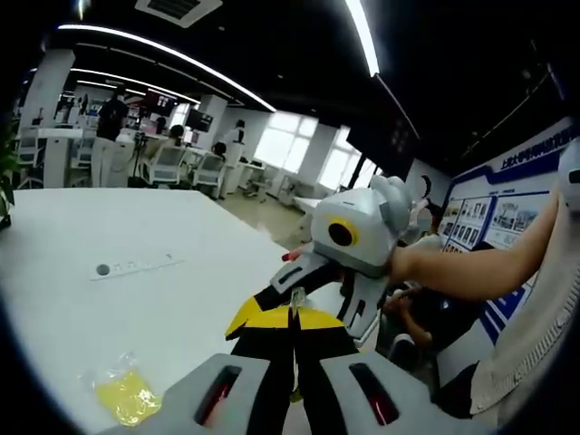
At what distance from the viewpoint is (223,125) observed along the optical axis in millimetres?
6048

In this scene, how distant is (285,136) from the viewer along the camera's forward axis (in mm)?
5289

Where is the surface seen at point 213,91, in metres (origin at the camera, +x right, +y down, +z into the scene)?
(-2.642, -4.169, 4.902)

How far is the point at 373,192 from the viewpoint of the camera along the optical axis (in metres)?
0.15

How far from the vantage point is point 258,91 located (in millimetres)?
4425

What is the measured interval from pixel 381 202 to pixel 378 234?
0.089 feet

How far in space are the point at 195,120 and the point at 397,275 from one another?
3.78m

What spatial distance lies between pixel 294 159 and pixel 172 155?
3.61 meters

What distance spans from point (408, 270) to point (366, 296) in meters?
0.10

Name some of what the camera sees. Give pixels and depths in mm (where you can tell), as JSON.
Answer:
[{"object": "flush socket strip", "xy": [136, 265], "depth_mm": 353}, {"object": "yellow block", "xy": [127, 395]}]

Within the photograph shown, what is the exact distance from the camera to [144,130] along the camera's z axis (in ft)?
7.06

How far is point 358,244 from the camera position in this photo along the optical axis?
0.475ft

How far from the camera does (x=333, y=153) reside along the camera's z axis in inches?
188.40

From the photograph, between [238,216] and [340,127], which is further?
[340,127]

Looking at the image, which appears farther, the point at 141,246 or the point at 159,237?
the point at 159,237

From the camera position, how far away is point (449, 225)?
263.6cm

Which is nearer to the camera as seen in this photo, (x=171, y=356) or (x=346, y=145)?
(x=171, y=356)

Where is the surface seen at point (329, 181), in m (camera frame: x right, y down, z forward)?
(0.919, -0.937, 4.851)
